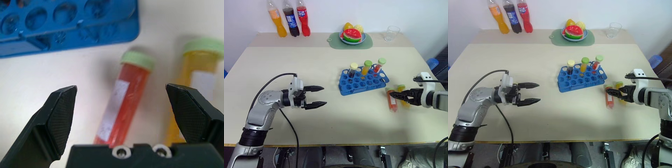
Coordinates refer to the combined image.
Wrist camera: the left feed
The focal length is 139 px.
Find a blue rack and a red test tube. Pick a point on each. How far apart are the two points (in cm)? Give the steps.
Blue rack: at (105, 29), depth: about 15.5 cm
Red test tube: at (123, 105), depth: about 12.3 cm
Gap across the image: about 8.1 cm
Depth gap = 15.5 - 12.3 = 3.2 cm
Distance = sqrt(gap across the image^2 + depth gap^2) = sqrt(8.1^2 + 3.2^2) = 8.7 cm
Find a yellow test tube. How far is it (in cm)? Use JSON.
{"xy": [196, 77], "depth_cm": 11.4}
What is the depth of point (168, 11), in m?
0.15
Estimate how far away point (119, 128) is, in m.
0.12
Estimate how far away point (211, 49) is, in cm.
11.3
